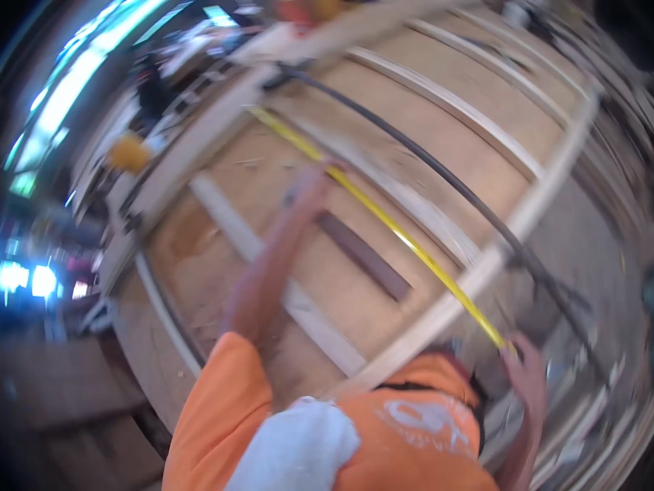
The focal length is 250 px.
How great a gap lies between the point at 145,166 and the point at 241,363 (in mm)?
978

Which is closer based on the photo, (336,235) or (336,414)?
(336,414)

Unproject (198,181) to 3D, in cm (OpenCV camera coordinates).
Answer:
(-34.1, -17.2, 59.3)

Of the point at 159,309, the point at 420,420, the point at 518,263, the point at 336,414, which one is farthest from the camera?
the point at 159,309

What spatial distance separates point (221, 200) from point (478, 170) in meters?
0.604

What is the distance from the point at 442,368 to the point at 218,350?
0.432 meters

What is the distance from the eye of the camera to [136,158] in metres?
0.804

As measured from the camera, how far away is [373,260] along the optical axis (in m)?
0.453

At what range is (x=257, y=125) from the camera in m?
0.592

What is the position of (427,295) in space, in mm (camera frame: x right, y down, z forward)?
(192, 95, 449)

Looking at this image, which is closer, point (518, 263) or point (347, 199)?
point (518, 263)

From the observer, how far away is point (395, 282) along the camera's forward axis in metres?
0.431

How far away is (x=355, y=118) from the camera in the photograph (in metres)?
0.561

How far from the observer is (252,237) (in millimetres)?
521

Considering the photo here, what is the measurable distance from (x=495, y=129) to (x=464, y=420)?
624 mm

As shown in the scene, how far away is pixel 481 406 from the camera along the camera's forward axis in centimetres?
38.9

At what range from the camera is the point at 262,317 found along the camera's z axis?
380 mm

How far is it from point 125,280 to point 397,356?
0.869 meters

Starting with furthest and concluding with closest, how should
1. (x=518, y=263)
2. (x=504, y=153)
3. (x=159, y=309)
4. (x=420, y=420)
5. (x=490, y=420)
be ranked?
(x=490, y=420), (x=159, y=309), (x=504, y=153), (x=518, y=263), (x=420, y=420)

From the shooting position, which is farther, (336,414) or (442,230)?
(442,230)

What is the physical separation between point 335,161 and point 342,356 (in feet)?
1.260

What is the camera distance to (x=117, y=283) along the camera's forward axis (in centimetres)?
66.2

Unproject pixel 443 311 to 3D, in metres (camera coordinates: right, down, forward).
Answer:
(0.205, 0.115, 0.400)
